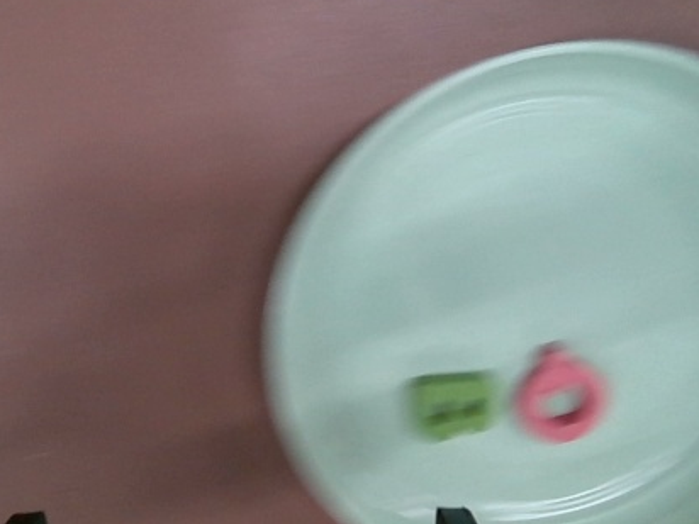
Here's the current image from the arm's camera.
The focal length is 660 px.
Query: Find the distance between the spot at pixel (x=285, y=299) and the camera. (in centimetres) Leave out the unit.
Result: 21.9
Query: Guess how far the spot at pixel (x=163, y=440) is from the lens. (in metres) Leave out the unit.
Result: 0.252
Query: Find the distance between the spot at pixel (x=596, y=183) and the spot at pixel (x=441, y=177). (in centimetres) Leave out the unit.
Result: 5.5
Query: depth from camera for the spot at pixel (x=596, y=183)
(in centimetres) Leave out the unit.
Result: 24.1
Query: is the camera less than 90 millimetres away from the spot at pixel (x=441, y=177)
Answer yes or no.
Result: no
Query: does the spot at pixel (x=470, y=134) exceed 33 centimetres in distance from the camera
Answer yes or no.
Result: no
